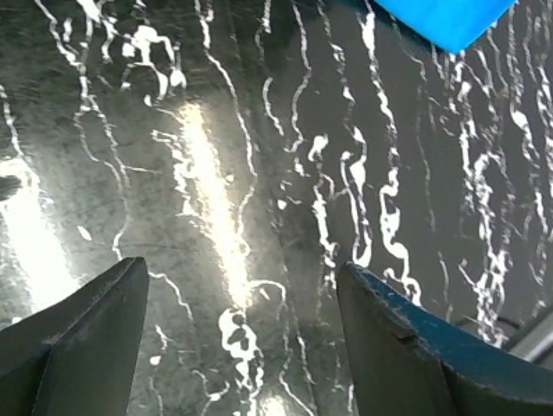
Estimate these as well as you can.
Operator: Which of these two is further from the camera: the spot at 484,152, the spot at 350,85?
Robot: The farther one is the spot at 484,152.
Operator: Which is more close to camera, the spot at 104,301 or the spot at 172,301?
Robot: The spot at 104,301 is in front.
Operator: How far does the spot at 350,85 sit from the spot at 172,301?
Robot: Looks like 21.1 centimetres.
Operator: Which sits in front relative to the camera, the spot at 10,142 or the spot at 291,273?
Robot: Going with the spot at 10,142.
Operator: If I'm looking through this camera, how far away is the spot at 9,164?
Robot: Somewhere near 27.3 centimetres.
